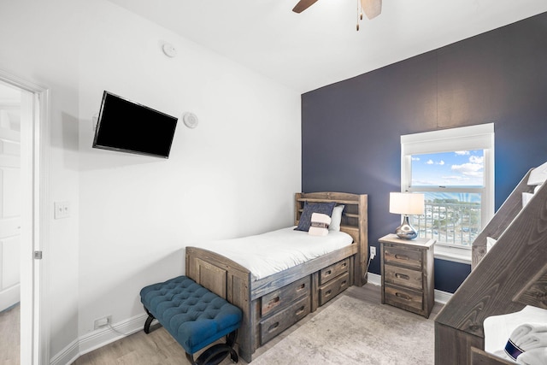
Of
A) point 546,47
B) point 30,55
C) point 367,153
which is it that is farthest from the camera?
point 367,153

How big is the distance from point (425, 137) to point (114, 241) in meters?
3.37

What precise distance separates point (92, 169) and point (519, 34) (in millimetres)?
4017

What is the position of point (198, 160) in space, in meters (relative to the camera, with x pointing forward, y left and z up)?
(2.70, 0.83, 0.25)

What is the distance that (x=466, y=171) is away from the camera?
266cm

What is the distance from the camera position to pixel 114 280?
6.82 ft

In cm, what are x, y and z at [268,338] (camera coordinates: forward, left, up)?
(204, 4, -130)

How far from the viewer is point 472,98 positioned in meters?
2.56

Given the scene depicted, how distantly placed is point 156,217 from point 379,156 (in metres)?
2.75

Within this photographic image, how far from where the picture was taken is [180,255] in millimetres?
2512

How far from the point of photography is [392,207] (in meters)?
2.71

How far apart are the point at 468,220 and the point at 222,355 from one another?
9.06ft

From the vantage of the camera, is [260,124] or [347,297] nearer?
[347,297]

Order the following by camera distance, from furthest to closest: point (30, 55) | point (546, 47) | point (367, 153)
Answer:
point (367, 153) > point (546, 47) > point (30, 55)

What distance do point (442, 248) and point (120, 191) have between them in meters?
3.40

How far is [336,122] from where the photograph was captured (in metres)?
3.64

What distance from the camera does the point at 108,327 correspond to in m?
2.04

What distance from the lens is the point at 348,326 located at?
7.45 ft

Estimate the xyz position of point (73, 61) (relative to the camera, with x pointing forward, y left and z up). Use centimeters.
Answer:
(188, 154, 93)

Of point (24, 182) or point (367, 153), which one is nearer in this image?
point (24, 182)

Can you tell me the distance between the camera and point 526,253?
2.28 ft

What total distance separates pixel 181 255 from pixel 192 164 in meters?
0.95
